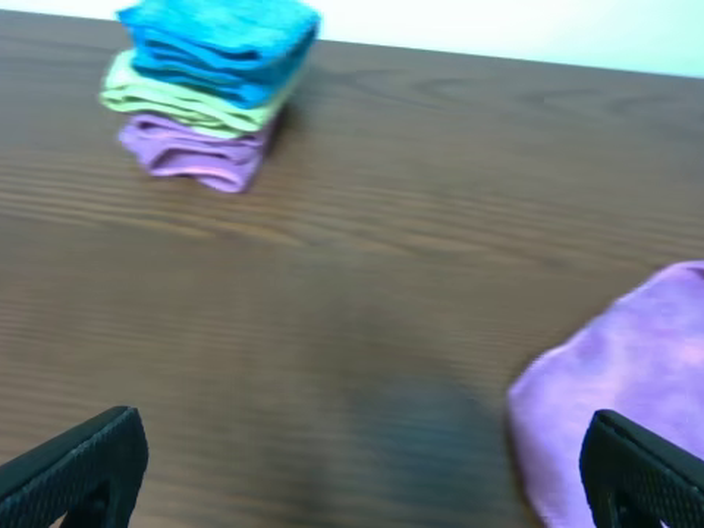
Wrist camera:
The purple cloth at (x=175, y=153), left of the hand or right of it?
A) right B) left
B
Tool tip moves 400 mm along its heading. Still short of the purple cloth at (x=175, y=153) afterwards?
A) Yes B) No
B
